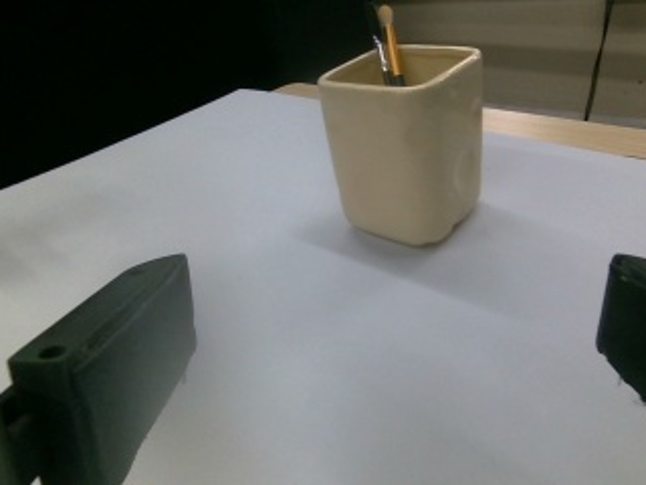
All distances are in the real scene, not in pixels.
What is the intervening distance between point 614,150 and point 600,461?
31.3 cm

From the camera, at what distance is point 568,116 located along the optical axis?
1356 mm

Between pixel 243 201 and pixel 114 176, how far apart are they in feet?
0.63

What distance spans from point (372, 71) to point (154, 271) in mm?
254

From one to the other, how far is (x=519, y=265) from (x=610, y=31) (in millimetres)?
1281

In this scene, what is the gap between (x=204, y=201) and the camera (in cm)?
40.8

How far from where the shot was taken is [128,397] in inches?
2.81

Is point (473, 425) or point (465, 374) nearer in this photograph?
point (473, 425)

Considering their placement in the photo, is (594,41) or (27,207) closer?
(27,207)

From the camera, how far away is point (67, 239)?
398mm

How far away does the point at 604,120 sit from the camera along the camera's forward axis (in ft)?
4.24

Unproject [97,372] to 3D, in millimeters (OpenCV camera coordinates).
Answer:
(-32, 19, 65)

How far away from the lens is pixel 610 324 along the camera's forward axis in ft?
0.27

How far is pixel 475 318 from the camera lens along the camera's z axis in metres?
0.23

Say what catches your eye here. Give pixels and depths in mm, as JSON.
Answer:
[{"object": "cup", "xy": [406, 142], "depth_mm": 240}]

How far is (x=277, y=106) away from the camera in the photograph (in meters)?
0.59

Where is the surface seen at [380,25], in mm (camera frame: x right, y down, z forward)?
(39, -147, 293)

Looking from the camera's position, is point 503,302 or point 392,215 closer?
point 503,302
